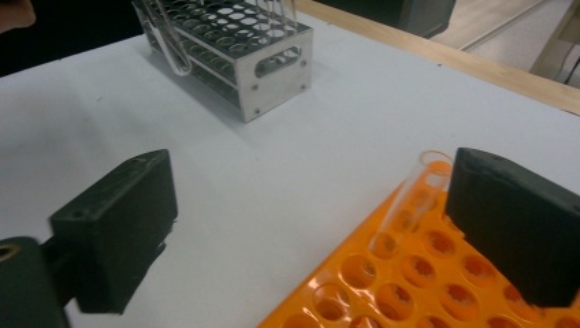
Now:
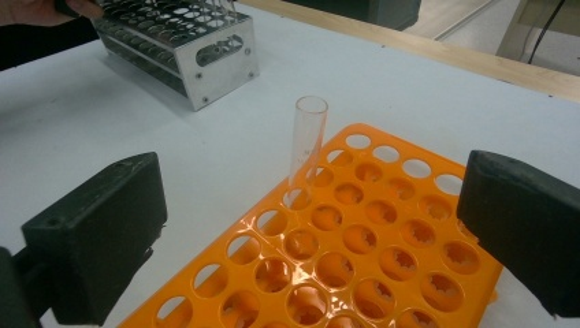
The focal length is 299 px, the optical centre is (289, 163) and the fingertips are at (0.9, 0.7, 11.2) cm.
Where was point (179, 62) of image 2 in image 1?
[238, 73]
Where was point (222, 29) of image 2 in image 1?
[282, 41]
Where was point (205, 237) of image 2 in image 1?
[267, 267]
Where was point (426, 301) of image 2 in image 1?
out of view
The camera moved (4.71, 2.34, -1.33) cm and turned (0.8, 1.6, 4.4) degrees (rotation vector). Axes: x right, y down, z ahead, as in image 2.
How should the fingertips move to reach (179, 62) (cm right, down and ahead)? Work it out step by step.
Same point in image 1: (238, 73)
Lens distortion: small
With the camera's turn undone = (238, 73) rotated by (-0.8, -1.6, -4.4) degrees = (223, 82)
Shift in x = 223 - 179 = 44 px
Pixels from centre = 223 - 289 = -66 px
Depth = (focal length * move right - pixels from centre * move ahead) / shift = (299 * 4.71 - (-66) * (-1.33)) / 44 = (1408.29 - 87.78) / 44 = 1320.51 / 44 = 30.0 cm
Right of the camera ~ -11.1 cm
Down from the camera ~ -10.3 cm
From the fingertips = (right, down, depth) - fingertips = (-11.1, -10.3, 30.0) - (0.9, 0.7, 11.2) = (-12.0, -11.0, 18.8) cm
Between the fingers? no
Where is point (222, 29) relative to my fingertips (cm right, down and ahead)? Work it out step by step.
Same point in image 1: (282, 41)
Lens distortion: small
With the camera's turn undone = (282, 41) rotated by (-0.8, -1.6, -4.4) degrees = (265, 47)
Shift in x = 265 - 222 = 43 px
Pixels from centre = 265 - 289 = -24 px
Depth = (focal length * move right - pixels from centre * move ahead) / shift = (299 * 4.71 - (-24) * (-1.33)) / 43 = (1408.29 - 31.92) / 43 = 1376.37 / 43 = 32.0 cm
Right of the camera ~ -7.3 cm
Down from the camera ~ -14.6 cm
From the fingertips = (right, down, depth) - fingertips = (-7.3, -14.6, 32.0) - (0.9, 0.7, 11.2) = (-8.2, -15.3, 20.8) cm
Between the fingers? no
